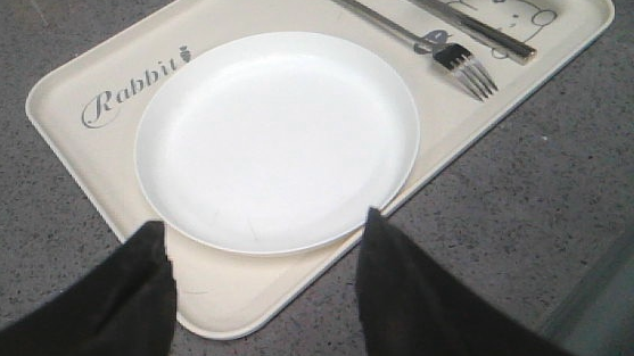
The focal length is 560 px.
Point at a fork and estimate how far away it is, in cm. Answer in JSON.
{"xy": [453, 56], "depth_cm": 38.4}
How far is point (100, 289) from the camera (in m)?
0.086
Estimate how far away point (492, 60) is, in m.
0.398
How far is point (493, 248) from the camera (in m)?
0.311
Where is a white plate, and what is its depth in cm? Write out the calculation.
Location: (271, 143)
Edge pixels: (137, 143), (418, 143)
Size in the image = 418 - 137 = 281 px
Actual size: about 18.1 cm
Distance = focal length * actual size / size in the image = 560 * 18.1 / 281 = 36.1 cm
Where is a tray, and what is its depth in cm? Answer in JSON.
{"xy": [85, 107], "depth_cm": 42.3}
